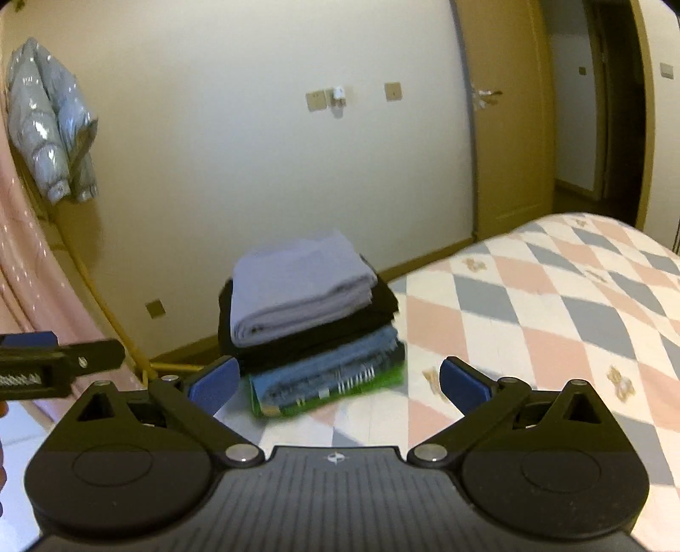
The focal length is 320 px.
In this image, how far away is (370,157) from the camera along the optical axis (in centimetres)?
147.9

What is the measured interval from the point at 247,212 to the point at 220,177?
0.211 m

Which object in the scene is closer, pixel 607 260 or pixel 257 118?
pixel 607 260

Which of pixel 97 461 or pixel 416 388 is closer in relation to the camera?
pixel 97 461

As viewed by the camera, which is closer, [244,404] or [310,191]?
[244,404]

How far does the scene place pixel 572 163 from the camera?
93.97 inches

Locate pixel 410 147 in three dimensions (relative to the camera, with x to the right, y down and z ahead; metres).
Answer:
(0.379, -0.741, 1.521)

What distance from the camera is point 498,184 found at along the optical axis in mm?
1735

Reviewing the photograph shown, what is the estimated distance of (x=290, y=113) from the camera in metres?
1.244

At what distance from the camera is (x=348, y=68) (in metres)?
1.214

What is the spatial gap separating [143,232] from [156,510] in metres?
1.491

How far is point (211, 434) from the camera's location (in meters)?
0.062

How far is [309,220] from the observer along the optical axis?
152.8cm

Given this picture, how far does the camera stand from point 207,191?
127.2cm

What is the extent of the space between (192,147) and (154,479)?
1407 millimetres

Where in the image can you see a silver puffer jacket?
(51, 123)

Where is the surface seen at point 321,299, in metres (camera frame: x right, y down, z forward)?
(-0.024, 0.015, 0.433)

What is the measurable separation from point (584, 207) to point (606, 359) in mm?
2868
